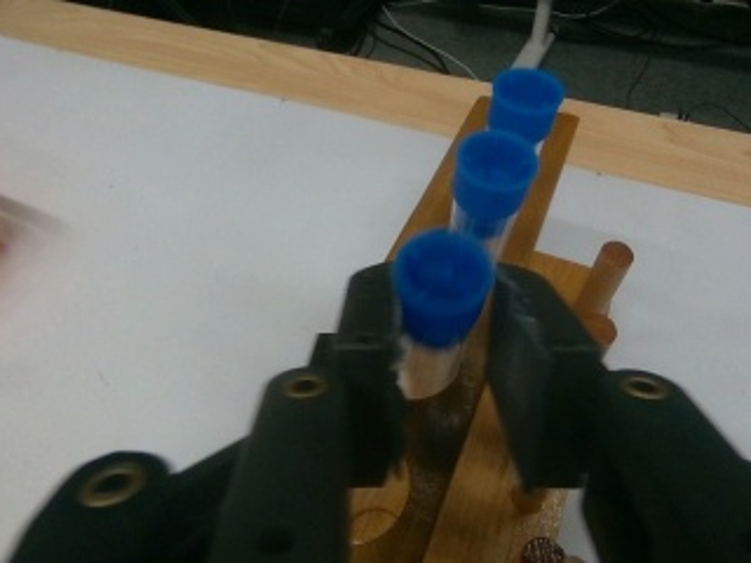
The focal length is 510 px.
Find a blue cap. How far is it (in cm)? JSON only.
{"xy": [444, 268], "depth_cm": 8.1}
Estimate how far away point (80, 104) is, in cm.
33.7
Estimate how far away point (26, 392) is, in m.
0.207
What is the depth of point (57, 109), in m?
0.335
